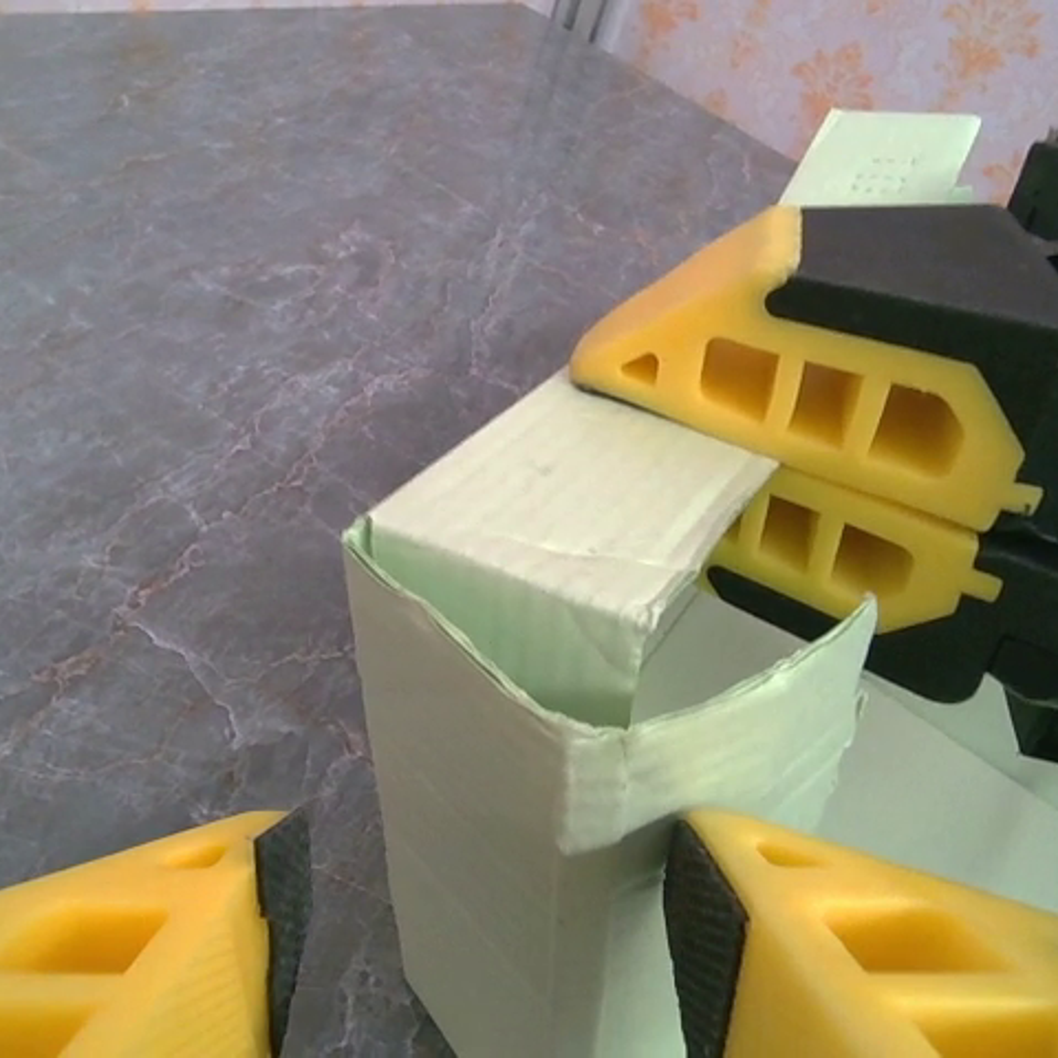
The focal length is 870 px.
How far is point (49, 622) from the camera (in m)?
0.19
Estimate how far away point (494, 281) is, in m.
0.34
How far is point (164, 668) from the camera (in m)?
0.19
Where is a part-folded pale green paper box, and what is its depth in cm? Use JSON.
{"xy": [565, 695], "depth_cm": 9.8}
